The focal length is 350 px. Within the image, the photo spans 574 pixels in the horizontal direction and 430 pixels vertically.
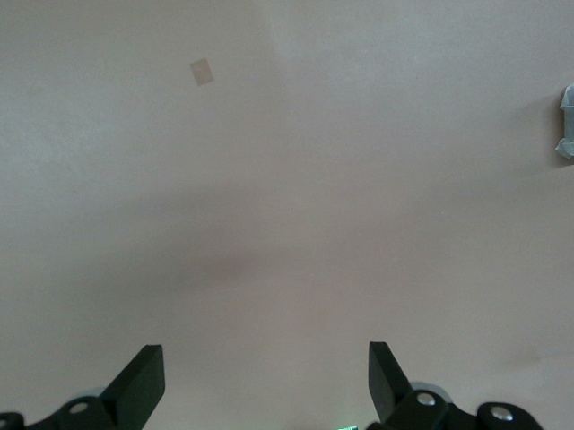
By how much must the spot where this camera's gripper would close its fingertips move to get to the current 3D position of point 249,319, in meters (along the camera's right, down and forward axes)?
(-0.054, 0.100, 0.397)

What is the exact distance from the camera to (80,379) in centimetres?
58.5

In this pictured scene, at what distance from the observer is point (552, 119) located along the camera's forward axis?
0.487 m

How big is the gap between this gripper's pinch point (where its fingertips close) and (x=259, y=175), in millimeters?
358

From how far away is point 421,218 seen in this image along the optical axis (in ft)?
1.713

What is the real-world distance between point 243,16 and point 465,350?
0.620 metres

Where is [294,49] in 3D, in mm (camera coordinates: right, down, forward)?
(6, -222, 454)

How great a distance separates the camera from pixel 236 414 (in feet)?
2.013

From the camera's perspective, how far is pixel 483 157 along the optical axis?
0.499 meters

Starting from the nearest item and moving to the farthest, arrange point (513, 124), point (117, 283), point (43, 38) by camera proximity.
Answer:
point (43, 38)
point (513, 124)
point (117, 283)

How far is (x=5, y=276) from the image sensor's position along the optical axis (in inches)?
20.89

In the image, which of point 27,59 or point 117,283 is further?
point 117,283

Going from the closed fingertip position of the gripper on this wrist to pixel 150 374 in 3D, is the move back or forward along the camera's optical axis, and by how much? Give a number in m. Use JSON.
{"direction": "back", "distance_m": 0.027}

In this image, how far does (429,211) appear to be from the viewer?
520 mm

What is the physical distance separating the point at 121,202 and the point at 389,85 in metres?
0.413

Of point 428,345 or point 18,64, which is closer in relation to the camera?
point 18,64

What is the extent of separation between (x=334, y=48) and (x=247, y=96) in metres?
0.131

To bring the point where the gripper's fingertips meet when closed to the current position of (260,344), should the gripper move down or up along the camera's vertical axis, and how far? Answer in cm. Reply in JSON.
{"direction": "down", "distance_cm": 14.6}

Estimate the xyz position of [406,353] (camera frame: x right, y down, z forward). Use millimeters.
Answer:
(198, 229, 587)

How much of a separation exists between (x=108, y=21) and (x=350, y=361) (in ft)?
2.020

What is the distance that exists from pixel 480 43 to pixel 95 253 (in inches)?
24.49

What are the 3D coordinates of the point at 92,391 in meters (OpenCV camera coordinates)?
(-0.337, 0.295, 0.589)

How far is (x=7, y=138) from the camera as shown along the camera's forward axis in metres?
0.476

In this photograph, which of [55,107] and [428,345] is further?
[428,345]

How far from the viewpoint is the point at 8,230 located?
511mm

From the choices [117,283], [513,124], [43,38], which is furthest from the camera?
[117,283]

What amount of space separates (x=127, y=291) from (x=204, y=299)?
120mm
